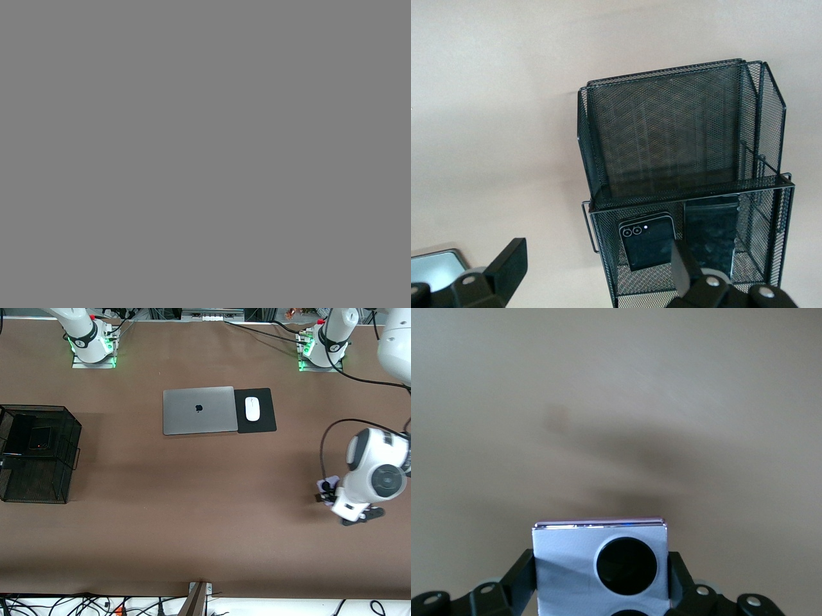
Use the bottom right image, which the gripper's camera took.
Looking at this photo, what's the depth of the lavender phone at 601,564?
Approximately 0.137 m
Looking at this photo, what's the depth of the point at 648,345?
Approximately 0.239 m
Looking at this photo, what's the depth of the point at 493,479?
Approximately 0.294 m
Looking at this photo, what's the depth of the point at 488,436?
Approximately 0.284 m
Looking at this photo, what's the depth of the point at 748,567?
Approximately 0.273 m
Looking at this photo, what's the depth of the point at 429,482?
Approximately 0.307 m
